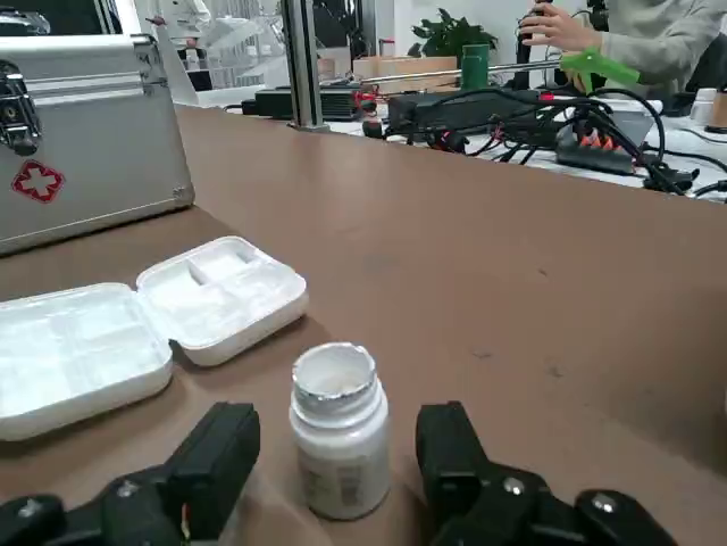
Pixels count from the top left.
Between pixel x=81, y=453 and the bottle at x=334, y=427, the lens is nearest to the bottle at x=334, y=427.
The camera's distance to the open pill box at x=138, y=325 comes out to 239 millimeters.
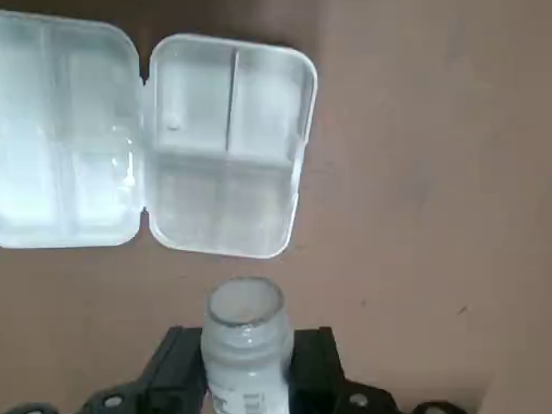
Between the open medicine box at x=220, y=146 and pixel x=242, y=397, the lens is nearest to pixel x=242, y=397.
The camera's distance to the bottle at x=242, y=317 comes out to 115 millimeters.
